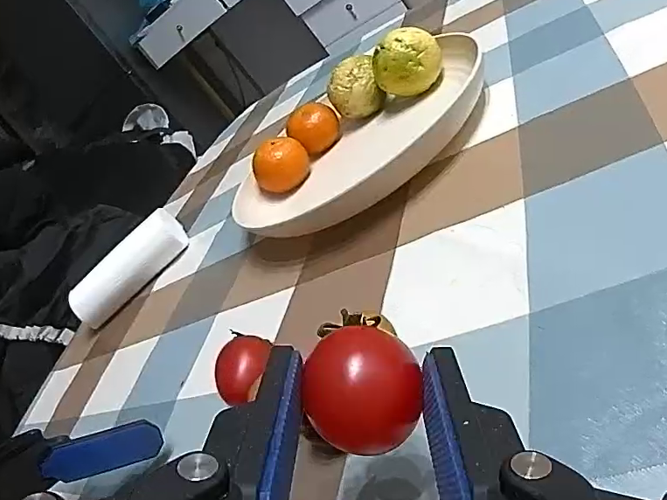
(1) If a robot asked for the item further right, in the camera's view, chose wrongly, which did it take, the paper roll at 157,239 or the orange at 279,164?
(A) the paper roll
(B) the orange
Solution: (A) the paper roll
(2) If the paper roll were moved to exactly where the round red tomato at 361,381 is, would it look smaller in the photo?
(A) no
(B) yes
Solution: (A) no
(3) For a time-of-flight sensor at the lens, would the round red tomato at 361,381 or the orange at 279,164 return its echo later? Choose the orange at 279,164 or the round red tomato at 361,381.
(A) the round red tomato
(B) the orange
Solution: (B) the orange
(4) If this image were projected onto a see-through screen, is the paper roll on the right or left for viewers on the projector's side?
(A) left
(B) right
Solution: (A) left
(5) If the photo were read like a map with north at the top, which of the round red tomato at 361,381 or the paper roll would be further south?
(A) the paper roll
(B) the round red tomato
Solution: (B) the round red tomato
